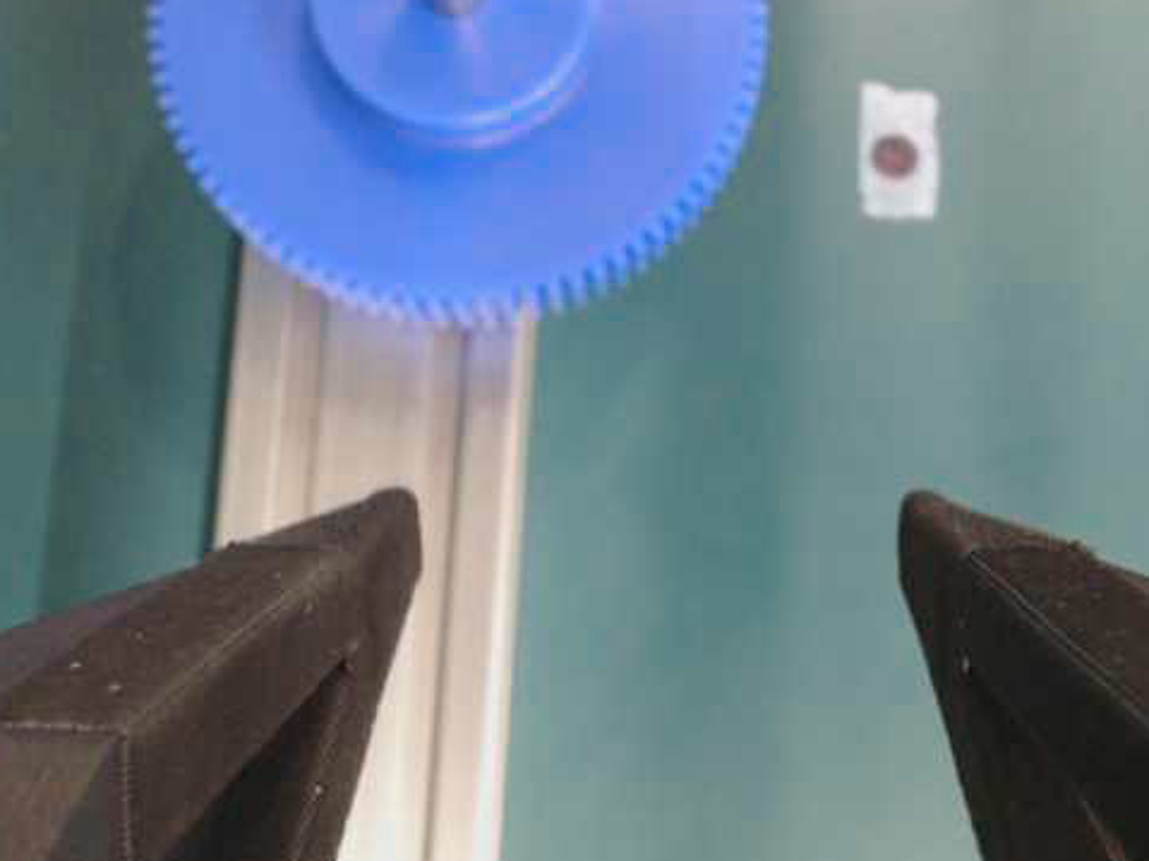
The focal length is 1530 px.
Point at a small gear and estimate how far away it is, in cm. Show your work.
Location: (461, 109)
Opposite edges: (164, 112), (754, 112)
Span in pixels = 754 - 164 = 590 px
True span: about 11.8 cm
Distance from the camera = focal length * true span / span in pixels = 1530 * 11.8 / 590 = 30.6 cm
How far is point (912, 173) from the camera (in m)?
0.361
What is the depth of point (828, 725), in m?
0.337
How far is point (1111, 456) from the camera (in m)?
0.352
